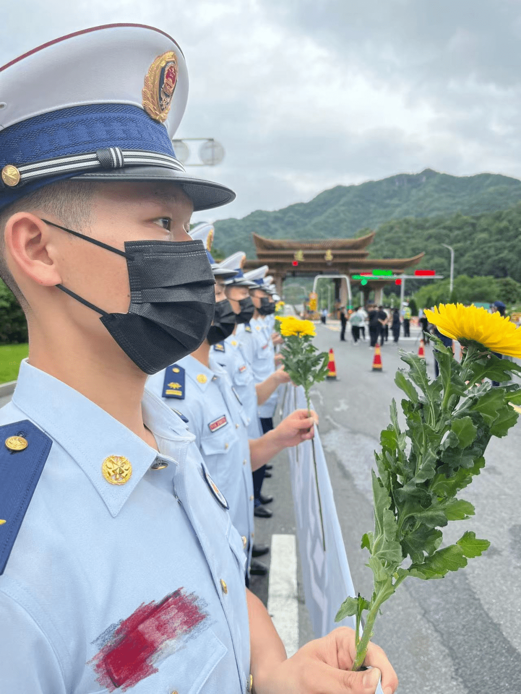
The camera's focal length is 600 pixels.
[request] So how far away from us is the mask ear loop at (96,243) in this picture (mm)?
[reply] 529 millimetres
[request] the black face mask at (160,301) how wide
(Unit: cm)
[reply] 15.1 centimetres
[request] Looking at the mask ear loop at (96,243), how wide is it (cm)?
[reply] 7.4 centimetres
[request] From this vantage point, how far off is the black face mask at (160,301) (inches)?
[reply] 22.3 inches
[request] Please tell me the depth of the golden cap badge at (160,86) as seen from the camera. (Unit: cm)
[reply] 59.2 centimetres
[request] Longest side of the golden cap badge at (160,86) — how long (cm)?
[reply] 6.9 centimetres
